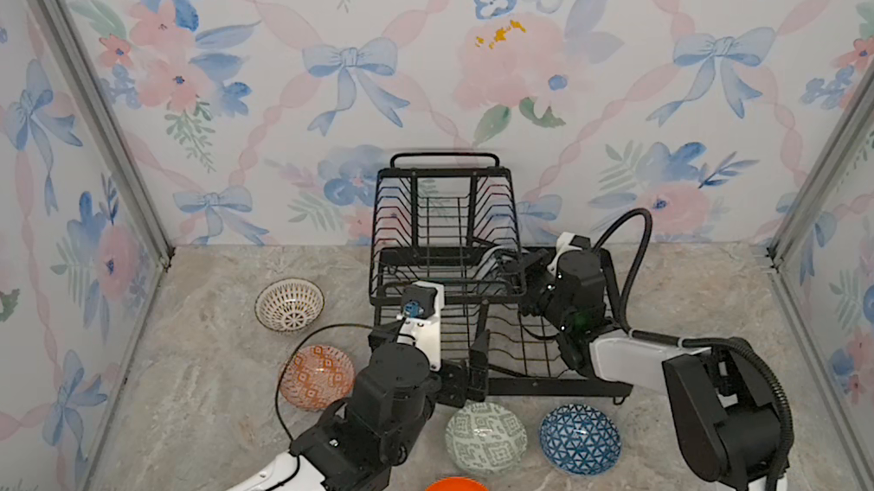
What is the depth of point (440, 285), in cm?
68.9
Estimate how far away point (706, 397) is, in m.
0.630
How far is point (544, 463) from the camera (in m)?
0.959
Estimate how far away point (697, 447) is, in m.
0.636
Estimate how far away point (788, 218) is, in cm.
119.3
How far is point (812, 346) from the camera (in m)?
1.139
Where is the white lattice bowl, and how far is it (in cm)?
(292, 305), 111.6 cm
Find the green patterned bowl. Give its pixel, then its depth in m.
(486, 439), 0.961 m
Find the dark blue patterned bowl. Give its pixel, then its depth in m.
(581, 441), 0.963 m
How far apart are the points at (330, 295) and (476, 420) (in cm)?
37.4
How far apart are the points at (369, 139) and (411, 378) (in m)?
0.606
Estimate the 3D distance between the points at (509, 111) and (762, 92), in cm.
39.4
